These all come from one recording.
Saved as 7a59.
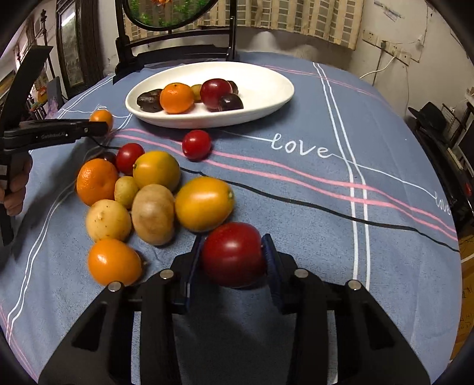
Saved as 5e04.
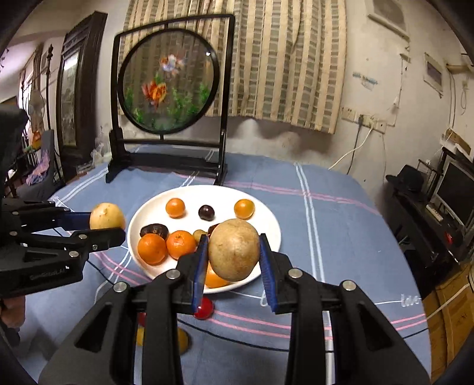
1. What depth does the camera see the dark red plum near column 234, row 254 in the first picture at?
0.092 metres.
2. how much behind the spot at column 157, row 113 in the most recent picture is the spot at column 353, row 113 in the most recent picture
0.416 metres.
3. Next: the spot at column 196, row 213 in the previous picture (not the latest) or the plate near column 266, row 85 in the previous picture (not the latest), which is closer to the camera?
The spot at column 196, row 213 in the previous picture (not the latest).
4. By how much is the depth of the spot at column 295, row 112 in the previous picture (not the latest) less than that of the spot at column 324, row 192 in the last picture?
0.215 metres.
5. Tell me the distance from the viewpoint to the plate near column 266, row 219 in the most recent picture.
0.329 metres.
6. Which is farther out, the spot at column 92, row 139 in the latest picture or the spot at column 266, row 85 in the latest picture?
The spot at column 92, row 139 in the latest picture.
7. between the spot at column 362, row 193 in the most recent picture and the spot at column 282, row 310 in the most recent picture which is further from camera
The spot at column 362, row 193 in the most recent picture.
